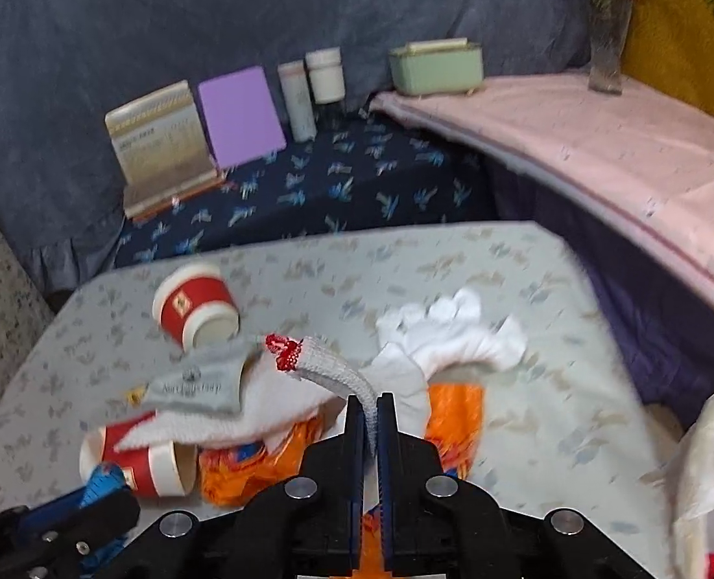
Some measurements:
[INFO] the surface at (275, 183) distance from viewpoint: 72.0cm.
[INFO] sensor-to-surface at (679, 248) distance: 30.4cm.
[INFO] range the surface at (97, 305) to the surface at (275, 183): 38.8cm.
[INFO] camera-to-surface at (554, 40) distance: 88.5cm.
[INFO] the surface at (425, 302) z-depth: 34.9cm.
[INFO] the surface at (97, 305) camera range: 47.0cm.
[INFO] measured distance the surface at (674, 561) to the surface at (425, 302): 28.5cm.
